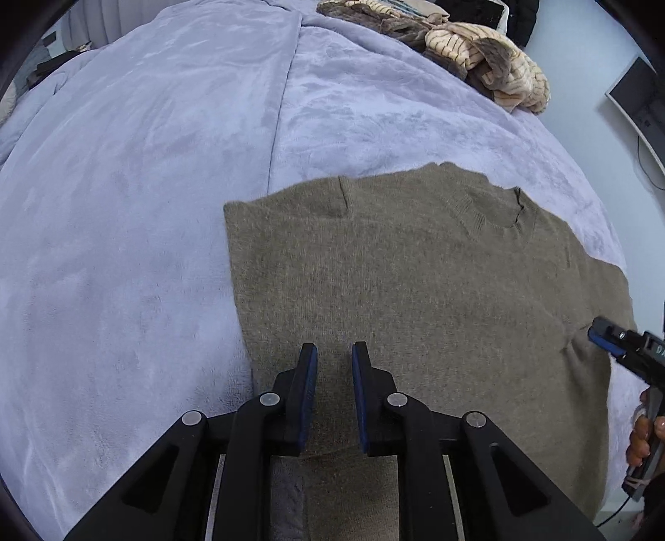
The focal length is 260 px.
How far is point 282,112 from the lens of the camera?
21.4cm

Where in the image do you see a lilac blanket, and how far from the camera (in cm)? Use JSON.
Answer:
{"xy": [145, 207], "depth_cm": 15.0}

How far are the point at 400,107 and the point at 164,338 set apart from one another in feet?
1.045

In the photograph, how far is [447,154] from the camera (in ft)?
0.764

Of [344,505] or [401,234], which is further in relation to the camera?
[401,234]

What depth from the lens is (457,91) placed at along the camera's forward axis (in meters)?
0.292

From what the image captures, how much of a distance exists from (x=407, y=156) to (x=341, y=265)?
0.143m

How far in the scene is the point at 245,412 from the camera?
0.070 metres

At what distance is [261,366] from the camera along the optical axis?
130 mm

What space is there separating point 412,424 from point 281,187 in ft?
0.591

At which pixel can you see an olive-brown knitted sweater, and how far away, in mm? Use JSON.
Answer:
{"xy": [416, 291], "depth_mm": 167}

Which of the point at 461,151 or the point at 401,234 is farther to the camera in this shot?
the point at 461,151

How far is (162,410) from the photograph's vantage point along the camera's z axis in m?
0.112

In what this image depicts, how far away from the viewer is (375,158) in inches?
8.33

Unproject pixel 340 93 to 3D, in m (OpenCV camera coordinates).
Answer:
(0.007, -0.223, 0.241)

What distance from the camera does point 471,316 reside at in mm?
172

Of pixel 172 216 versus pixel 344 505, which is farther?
pixel 172 216

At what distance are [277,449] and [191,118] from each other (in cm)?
27.1

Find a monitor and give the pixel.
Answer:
(640,103)

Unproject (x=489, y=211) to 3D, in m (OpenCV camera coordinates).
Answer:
(0.152, -0.071, 0.213)
